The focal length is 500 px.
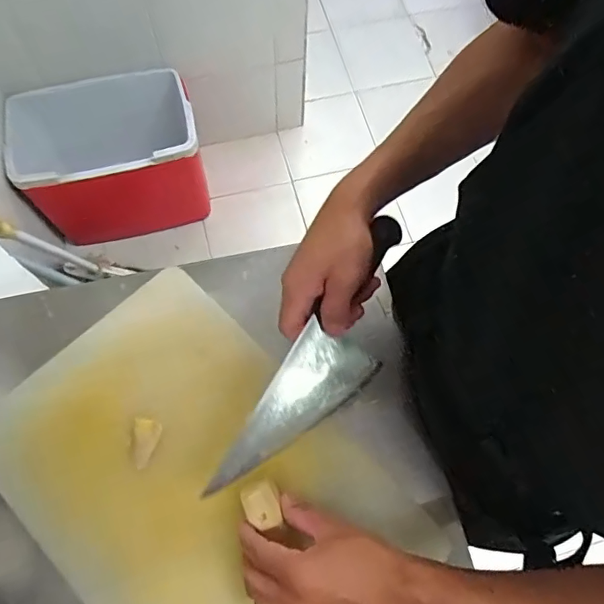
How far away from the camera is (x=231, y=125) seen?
1598mm

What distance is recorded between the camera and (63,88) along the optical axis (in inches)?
48.92

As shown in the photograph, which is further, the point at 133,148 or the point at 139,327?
the point at 133,148

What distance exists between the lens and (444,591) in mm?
350

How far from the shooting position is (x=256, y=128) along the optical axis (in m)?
1.64

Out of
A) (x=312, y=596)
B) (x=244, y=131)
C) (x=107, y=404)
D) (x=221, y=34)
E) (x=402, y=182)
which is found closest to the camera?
(x=312, y=596)

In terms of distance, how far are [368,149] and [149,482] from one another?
144.4 centimetres

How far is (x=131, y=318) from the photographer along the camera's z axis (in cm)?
51.9

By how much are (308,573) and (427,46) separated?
6.448 ft

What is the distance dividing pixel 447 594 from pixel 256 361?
26.1cm

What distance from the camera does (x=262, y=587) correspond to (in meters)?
0.39

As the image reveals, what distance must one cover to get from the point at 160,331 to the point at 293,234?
103.9cm

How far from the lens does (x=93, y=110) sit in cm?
122.2

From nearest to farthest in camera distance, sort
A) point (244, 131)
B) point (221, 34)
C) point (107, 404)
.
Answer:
point (107, 404) → point (221, 34) → point (244, 131)

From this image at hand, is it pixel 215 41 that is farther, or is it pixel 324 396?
pixel 215 41

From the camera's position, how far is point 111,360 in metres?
0.50

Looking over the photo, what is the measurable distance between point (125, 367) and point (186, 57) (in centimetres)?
109.7

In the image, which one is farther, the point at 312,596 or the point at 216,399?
the point at 216,399

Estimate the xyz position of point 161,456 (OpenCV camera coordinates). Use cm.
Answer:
(-13.2, 14.6, 47.2)

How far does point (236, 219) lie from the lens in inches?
59.64

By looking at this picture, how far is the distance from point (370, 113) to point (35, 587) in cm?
168.1

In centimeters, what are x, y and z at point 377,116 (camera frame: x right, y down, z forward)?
(27.3, -66.8, 180.4)

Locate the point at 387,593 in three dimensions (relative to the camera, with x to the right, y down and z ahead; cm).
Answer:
(6.1, 20.8, 35.7)
